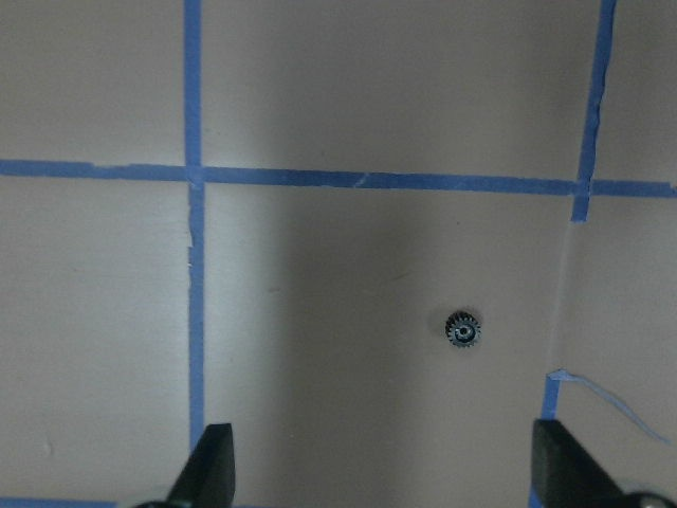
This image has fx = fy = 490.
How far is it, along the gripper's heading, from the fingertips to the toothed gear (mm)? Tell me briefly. 160 millimetres in the pointing direction.
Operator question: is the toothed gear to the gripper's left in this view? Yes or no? No.
